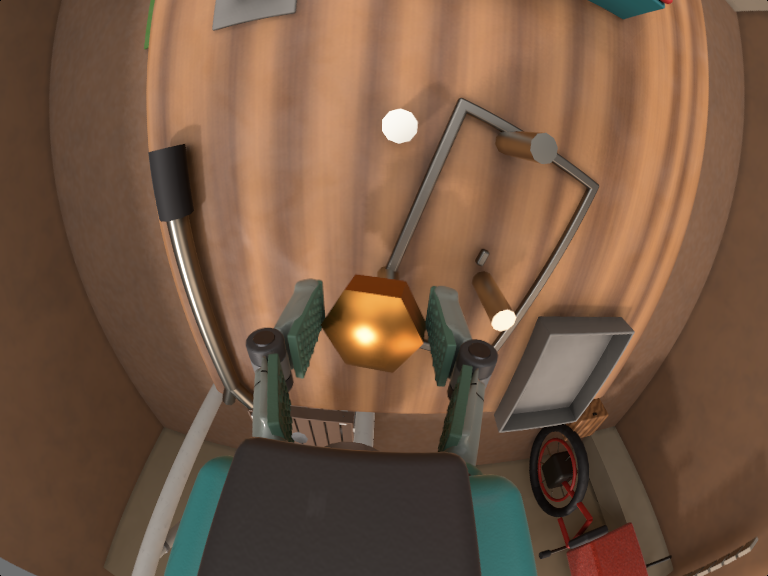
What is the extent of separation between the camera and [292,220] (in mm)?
185

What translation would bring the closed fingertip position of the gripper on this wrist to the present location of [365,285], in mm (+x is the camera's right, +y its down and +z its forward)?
(-4, -15, 0)

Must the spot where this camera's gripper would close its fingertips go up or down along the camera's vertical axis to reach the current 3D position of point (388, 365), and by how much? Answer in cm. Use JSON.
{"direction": "down", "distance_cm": 2.4}

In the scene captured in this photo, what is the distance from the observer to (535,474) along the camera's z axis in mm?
1623

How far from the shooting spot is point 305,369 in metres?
0.114

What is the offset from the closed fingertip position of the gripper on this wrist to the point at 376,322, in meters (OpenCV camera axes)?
(0.001, 0.001, -0.008)

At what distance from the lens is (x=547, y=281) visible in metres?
0.205

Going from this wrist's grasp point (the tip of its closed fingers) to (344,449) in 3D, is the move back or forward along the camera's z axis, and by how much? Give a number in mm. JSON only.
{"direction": "back", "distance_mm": 102}

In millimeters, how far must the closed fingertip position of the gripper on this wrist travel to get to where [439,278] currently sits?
86

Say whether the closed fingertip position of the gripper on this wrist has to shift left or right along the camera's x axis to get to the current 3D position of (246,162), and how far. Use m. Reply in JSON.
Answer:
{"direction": "left", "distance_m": 0.086}

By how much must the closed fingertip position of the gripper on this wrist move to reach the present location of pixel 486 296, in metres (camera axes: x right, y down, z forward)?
(0.070, -0.009, 0.043)

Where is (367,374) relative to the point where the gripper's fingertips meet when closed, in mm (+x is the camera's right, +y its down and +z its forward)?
(-11, 65, 121)

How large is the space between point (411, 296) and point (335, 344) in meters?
0.045

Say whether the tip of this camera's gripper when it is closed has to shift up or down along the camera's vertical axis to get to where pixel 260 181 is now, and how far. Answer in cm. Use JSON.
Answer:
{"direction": "up", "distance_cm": 8.5}

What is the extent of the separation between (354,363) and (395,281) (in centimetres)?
4.7

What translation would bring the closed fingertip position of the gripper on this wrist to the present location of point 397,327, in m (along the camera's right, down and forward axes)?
(0.011, 0.004, -0.007)

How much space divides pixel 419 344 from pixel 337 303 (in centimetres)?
4.3

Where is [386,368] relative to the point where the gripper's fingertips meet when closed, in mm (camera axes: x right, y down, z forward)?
(6, 26, 6)

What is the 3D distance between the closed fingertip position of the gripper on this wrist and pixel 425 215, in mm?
83

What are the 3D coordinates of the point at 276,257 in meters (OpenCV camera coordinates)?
(-0.078, -0.022, 0.199)
